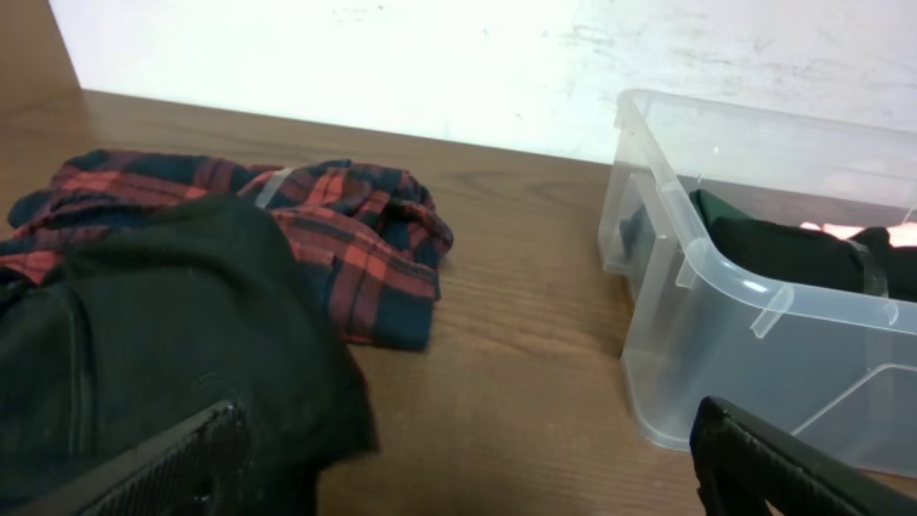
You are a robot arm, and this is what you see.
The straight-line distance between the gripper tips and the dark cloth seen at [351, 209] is 26.1 cm.
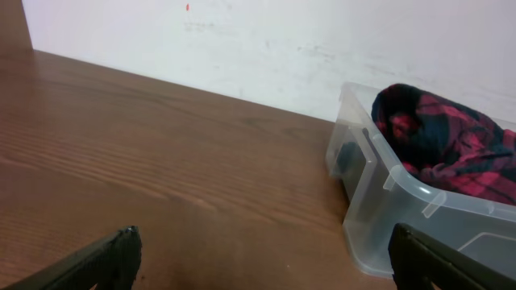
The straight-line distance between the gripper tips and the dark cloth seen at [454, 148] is 22.8 cm.
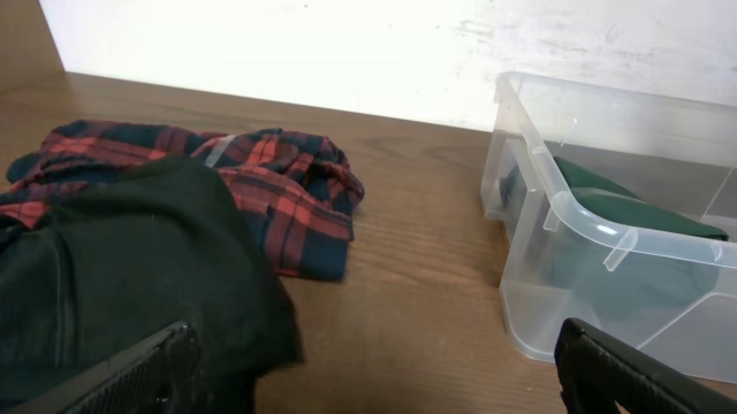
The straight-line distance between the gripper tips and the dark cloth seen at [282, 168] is 26.0 cm.
